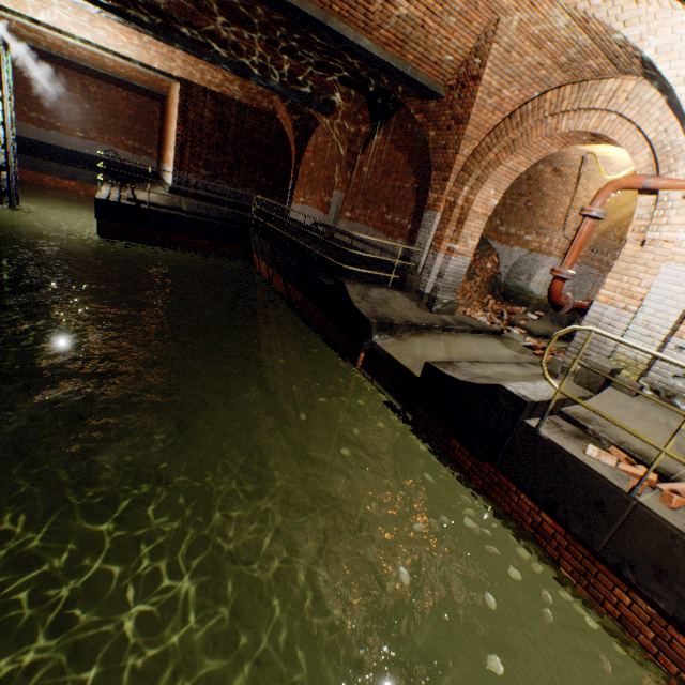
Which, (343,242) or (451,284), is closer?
(451,284)

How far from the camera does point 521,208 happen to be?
11727 millimetres

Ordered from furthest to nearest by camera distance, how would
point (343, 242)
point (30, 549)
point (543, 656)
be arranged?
point (343, 242)
point (30, 549)
point (543, 656)

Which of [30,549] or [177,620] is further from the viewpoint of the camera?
[30,549]

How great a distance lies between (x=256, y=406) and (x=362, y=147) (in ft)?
29.9

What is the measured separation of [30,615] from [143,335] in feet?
30.4

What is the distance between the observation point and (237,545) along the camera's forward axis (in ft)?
23.2

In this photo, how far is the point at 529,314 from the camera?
37.0ft

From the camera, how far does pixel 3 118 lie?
10.7m

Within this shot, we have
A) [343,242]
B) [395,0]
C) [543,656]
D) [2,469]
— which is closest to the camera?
[543,656]

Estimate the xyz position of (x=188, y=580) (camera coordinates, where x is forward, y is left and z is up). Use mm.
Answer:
(6406, 2873, -4454)

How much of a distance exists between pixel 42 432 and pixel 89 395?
5.87 ft

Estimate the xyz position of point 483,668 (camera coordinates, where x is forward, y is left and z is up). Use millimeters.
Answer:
(4539, -1865, -4319)

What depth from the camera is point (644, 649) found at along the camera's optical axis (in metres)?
3.16

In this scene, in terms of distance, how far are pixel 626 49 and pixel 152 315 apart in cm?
1447

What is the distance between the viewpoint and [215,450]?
9.31m

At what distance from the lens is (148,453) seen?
29.5ft

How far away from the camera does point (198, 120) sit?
13.1 metres

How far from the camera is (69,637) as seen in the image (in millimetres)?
5344

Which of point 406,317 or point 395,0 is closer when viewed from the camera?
point 395,0

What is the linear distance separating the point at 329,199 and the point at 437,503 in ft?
36.9

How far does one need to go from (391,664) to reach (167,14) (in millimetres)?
13391

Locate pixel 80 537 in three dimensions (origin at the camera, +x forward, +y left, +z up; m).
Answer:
(6.66, 5.09, -3.80)
